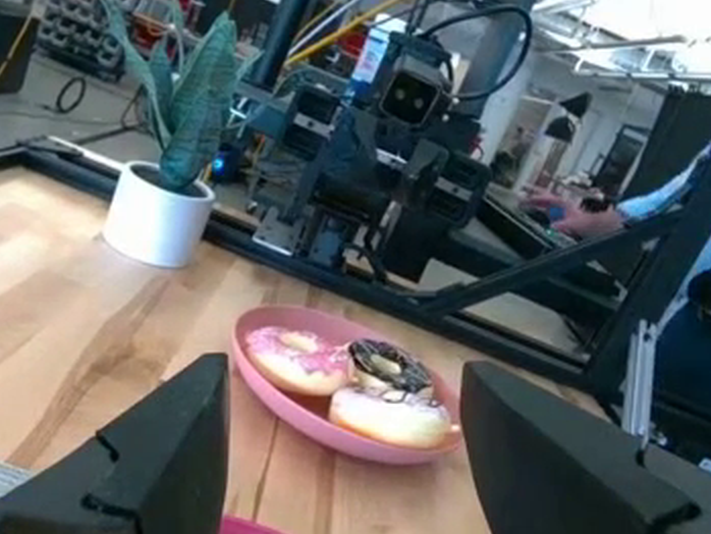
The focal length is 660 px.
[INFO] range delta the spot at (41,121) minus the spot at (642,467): 292.3 cm
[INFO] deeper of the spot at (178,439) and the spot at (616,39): the spot at (616,39)
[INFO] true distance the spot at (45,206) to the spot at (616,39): 328.3 cm
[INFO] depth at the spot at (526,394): 9.1 cm
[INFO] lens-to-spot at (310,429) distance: 41.8 cm
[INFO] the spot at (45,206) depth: 61.9 cm
